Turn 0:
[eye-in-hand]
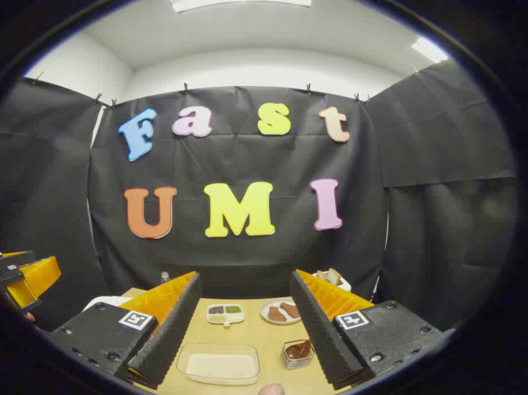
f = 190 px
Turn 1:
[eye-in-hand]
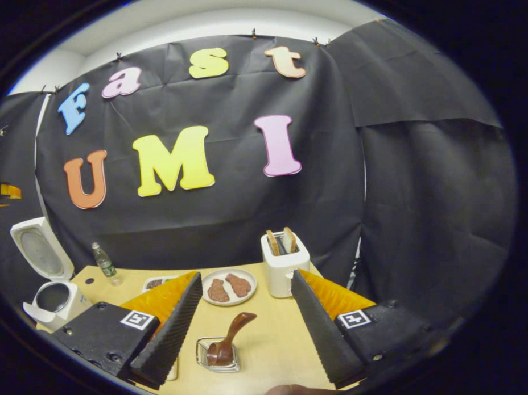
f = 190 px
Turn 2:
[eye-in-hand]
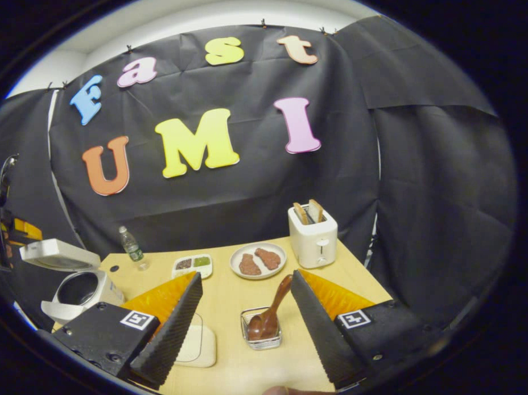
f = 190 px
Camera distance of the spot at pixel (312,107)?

78.4cm

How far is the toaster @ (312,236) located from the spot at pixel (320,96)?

77.4cm

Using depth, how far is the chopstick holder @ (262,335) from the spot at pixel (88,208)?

105.5cm

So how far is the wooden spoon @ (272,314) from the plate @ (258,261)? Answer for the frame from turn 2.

33.1cm

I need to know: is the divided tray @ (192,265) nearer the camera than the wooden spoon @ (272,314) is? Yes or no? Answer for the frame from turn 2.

no

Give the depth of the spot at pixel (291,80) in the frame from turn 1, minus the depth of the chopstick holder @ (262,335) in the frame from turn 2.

53.1cm

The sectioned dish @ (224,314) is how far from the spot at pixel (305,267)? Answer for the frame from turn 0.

51.8cm

